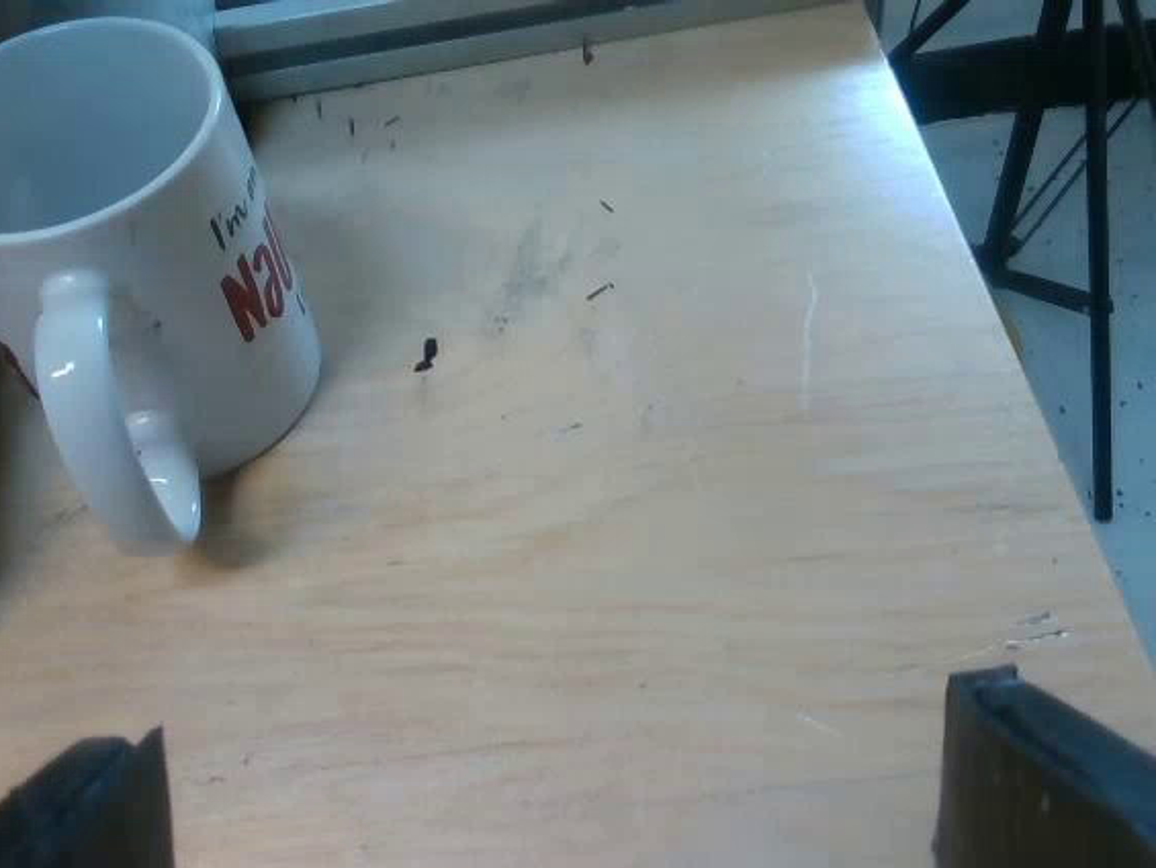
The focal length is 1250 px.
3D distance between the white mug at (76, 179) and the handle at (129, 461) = 10.9cm
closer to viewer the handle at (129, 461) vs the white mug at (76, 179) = The handle
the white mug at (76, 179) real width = 7.5cm
